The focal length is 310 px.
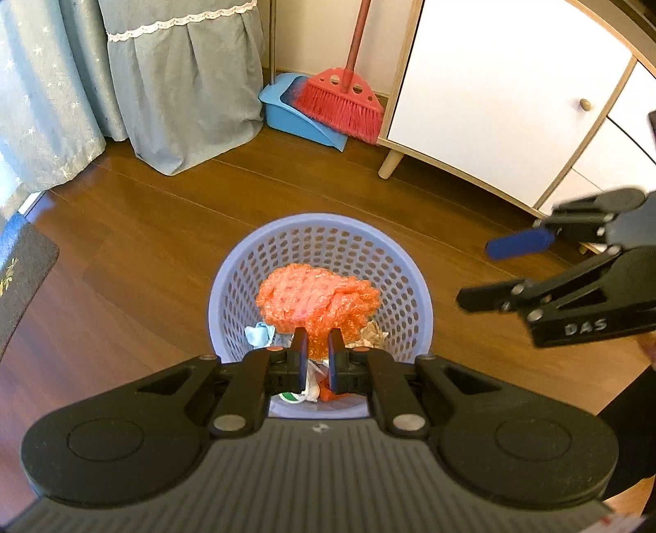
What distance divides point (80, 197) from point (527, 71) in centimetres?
101.2

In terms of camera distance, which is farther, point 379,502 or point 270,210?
point 270,210

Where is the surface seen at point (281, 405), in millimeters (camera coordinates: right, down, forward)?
(-45, 119, 265)

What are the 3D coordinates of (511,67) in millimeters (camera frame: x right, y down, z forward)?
(306, -354, 373)

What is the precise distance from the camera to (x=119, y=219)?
1.862ft

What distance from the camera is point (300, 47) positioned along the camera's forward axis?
2.409 ft

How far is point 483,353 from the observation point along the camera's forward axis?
1.733 feet

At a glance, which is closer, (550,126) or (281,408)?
(281,408)

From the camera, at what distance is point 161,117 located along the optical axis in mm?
531

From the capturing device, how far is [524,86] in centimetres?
39.1

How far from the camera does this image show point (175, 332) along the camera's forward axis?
476 millimetres

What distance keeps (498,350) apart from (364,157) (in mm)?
544

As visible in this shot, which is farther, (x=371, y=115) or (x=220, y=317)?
(x=371, y=115)

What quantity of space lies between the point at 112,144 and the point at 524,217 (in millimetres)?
1184

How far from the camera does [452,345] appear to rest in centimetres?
53.1

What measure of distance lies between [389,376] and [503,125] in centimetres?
58.2

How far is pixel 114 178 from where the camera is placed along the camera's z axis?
0.621 metres

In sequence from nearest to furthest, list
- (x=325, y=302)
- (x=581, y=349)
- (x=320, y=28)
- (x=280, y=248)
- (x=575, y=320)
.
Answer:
1. (x=575, y=320)
2. (x=325, y=302)
3. (x=280, y=248)
4. (x=581, y=349)
5. (x=320, y=28)

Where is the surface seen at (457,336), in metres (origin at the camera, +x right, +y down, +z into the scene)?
(0.237, 0.113, 0.540)

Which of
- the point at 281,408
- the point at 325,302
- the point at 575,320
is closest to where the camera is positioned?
the point at 575,320

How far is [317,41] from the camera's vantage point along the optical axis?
703 millimetres

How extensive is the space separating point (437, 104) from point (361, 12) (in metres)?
0.324

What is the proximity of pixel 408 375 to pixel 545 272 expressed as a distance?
2.472 ft
